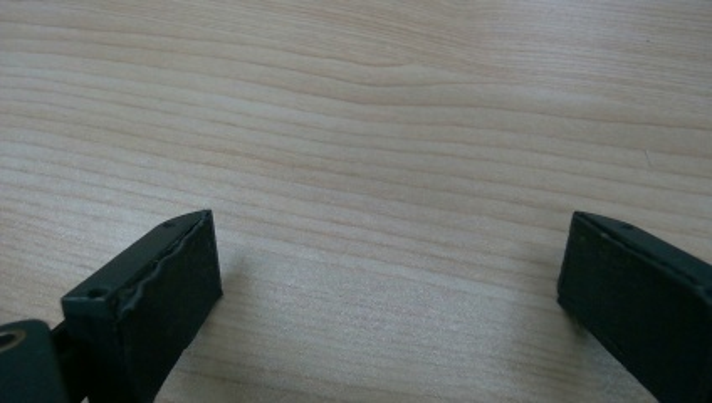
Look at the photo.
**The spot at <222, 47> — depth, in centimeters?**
14.0 centimeters

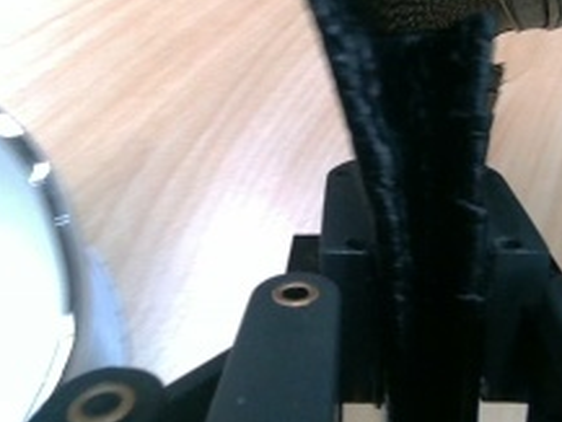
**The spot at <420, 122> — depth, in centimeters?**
7.4 centimeters

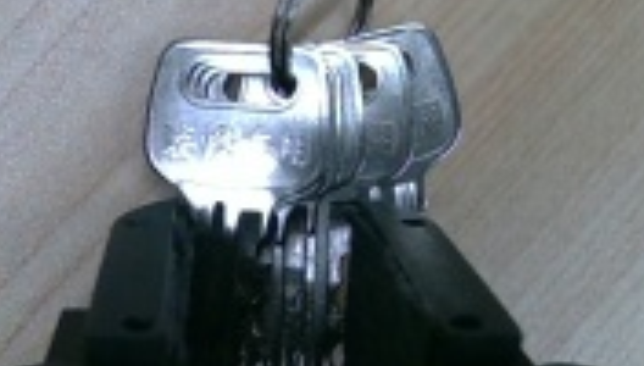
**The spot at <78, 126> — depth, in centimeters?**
10.7 centimeters

